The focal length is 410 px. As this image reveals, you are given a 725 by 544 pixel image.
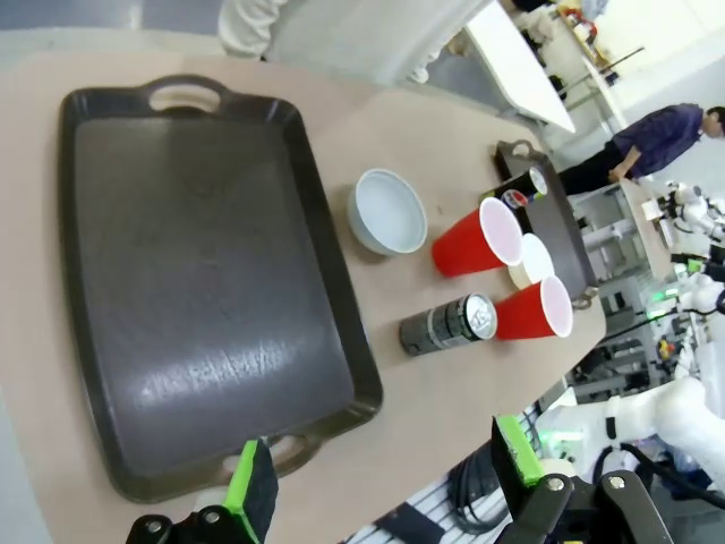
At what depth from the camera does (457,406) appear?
59.3 centimetres

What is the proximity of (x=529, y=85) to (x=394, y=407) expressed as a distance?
1526 millimetres

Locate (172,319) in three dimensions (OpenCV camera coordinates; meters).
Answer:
(-0.166, 0.035, 0.352)

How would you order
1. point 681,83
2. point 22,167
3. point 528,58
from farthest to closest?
point 681,83 > point 528,58 > point 22,167

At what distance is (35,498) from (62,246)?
8.46 inches

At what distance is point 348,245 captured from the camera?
53.7 cm

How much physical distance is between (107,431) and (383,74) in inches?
27.74

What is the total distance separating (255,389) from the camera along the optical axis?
39.6cm

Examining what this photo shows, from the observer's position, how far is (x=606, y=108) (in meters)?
4.207

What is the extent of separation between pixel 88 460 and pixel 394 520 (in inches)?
21.75

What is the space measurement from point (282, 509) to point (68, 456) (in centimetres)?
22.3

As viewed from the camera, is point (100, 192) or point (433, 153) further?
point (433, 153)

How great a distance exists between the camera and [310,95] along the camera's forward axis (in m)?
0.559

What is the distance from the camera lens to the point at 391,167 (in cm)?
65.3

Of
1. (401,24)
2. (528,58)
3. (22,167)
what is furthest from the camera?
(528,58)

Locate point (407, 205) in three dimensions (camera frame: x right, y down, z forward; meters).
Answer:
(0.077, -0.108, 0.582)

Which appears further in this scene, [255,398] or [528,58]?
[528,58]

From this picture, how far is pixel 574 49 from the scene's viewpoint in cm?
426.7

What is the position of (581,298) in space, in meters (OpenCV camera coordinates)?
(0.597, 0.046, 0.963)

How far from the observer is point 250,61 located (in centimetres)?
49.2

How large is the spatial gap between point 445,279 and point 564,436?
72.7cm

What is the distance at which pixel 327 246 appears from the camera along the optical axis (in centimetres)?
48.7
